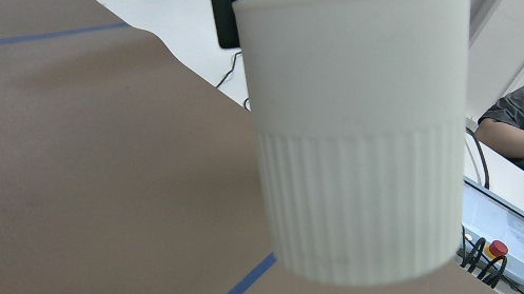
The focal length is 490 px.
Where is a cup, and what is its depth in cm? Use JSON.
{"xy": [355, 70], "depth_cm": 9.8}
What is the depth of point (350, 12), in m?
0.092
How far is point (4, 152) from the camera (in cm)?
43.7
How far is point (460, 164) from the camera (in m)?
0.119
